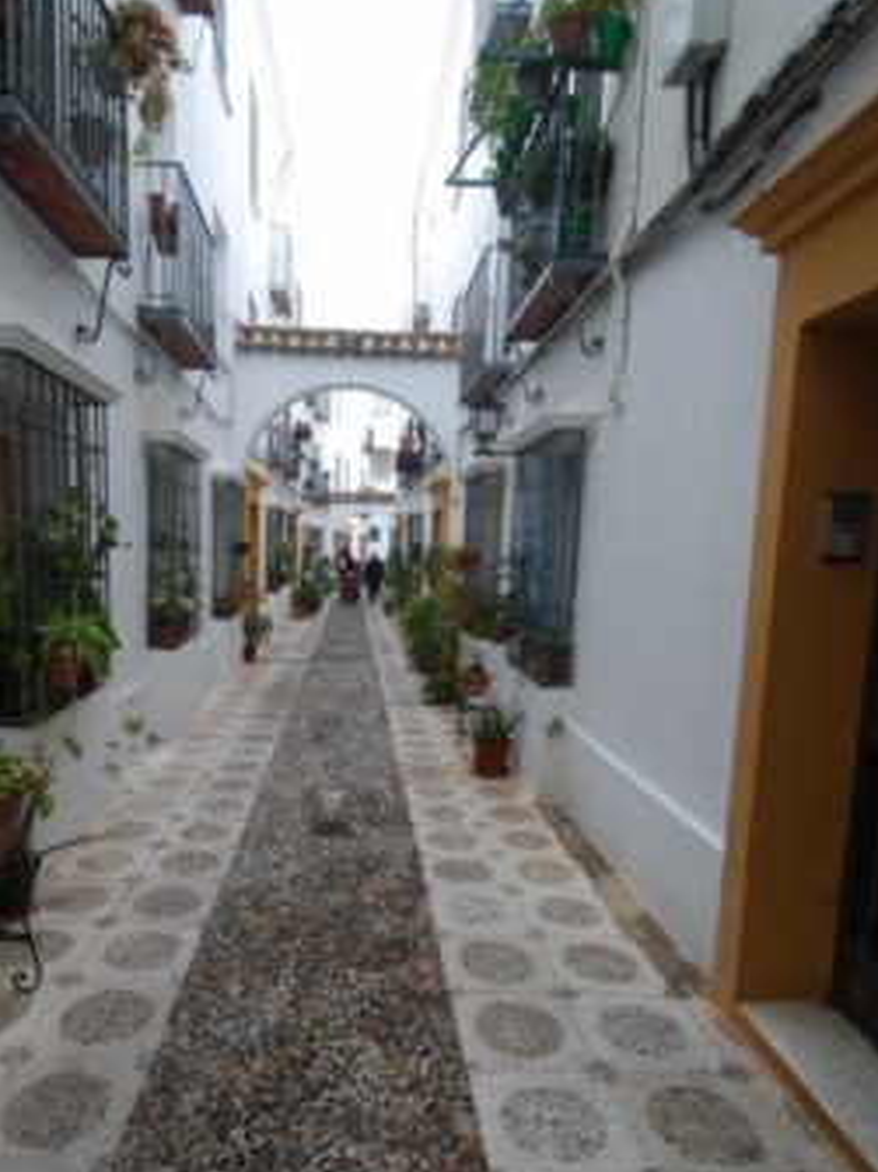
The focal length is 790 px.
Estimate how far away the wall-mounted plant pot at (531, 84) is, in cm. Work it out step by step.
Edges: (534, 58), (534, 109)
Physical size ≈ 33.6 cm
Size in the image = 109 - 58 = 51 px
Distance = focal length * physical size / size in the image = 790 * 33.6 / 51 = 520.5 cm
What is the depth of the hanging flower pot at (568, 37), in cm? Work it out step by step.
Edges: (568, 5), (568, 62)
Physical size ≈ 31.1 cm
Size in the image = 62 - 5 = 57 px
Distance = focal length * physical size / size in the image = 790 * 31.1 / 57 = 431.0 cm
